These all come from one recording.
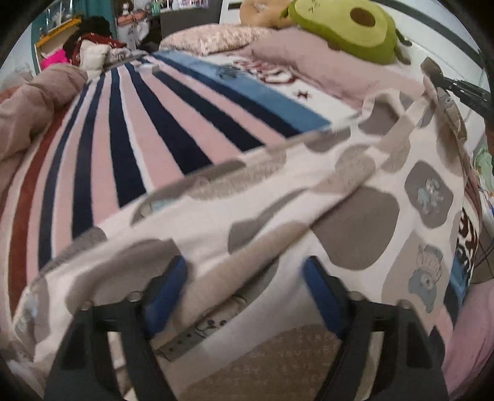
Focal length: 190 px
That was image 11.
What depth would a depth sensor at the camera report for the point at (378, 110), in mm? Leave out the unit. 239
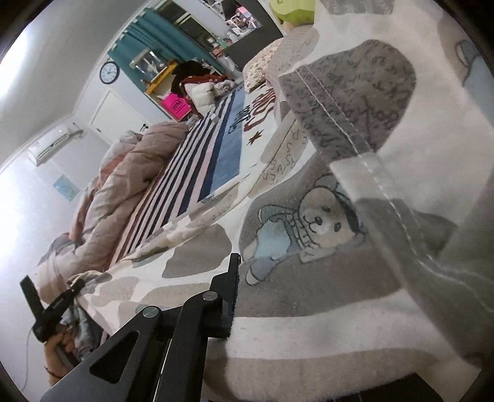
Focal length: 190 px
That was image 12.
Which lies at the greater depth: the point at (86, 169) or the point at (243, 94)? point at (86, 169)
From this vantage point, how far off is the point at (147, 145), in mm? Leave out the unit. 832
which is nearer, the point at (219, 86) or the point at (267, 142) point at (267, 142)
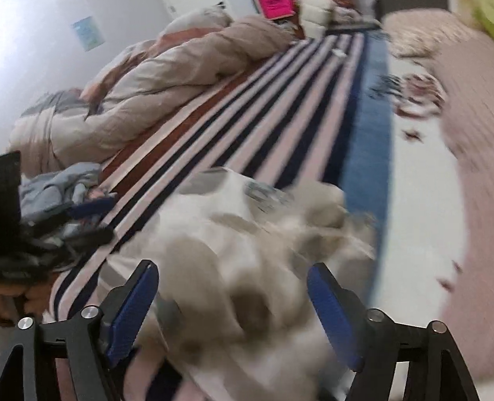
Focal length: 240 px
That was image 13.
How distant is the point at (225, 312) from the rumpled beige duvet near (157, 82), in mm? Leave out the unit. 785
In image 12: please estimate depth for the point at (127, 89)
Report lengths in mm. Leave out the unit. 2237
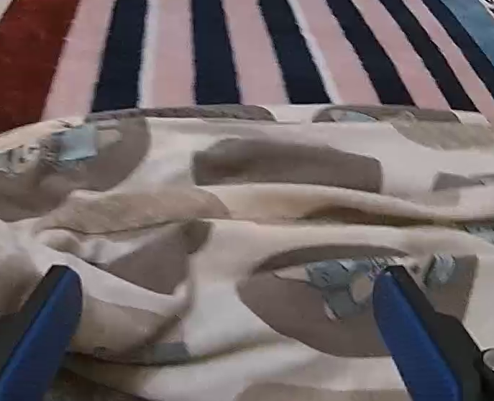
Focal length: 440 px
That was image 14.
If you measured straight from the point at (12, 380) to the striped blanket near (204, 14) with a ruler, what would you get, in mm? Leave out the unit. 364
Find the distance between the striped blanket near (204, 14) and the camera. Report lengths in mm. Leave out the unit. 372
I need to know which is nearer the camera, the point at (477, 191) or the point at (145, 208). point at (145, 208)
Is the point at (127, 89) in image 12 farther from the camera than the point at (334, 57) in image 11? Yes
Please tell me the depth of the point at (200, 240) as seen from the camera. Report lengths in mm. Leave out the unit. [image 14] 196
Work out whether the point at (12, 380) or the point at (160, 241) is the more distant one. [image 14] point at (160, 241)
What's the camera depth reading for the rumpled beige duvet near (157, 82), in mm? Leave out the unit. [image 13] 714
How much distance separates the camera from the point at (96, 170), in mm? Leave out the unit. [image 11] 184
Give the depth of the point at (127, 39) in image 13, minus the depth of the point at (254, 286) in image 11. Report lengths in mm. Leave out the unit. 2136
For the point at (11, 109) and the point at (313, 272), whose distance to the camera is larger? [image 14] point at (11, 109)
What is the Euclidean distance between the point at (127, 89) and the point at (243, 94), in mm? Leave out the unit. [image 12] 2874
